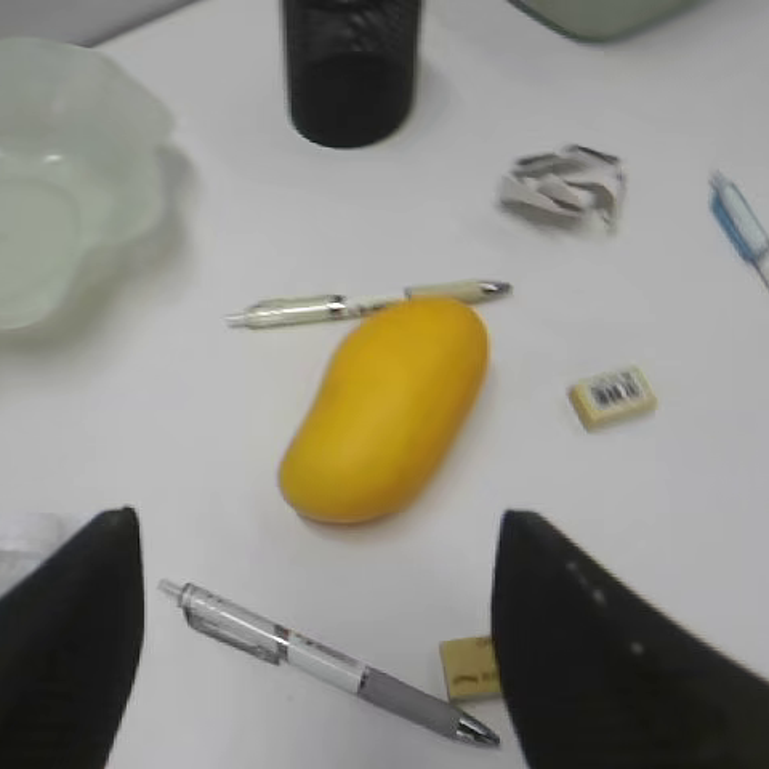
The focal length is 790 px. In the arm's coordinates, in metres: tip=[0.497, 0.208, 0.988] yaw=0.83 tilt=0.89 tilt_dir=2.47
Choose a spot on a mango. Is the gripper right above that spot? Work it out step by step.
Mango: pixel (388, 409)
Where the gripper would land: (350, 721)
Error right in the image ≈ 0.020 m
Error up in the image ≈ 0.112 m
Image right, in the arm's axes = (cos(yaw), sin(yaw)) = (cos(0.83), sin(0.83)) = (0.675, 0.738)
Image up, in the arm's axes = (-sin(yaw), cos(yaw)) = (-0.738, 0.675)
Move = error right × image right + error up × image up = 0.020 × (0.675, 0.738) + 0.112 × (-0.738, 0.675) = (-0.069, 0.090) m
New position = tip + move = (0.497, 0.208) + (-0.069, 0.090) = (0.428, 0.298) m
Length of the move = √((-0.069)² + 0.090²) = 0.113 m
Lined up (within 0.02 m)? 0.113 ≥ 0.02, so no
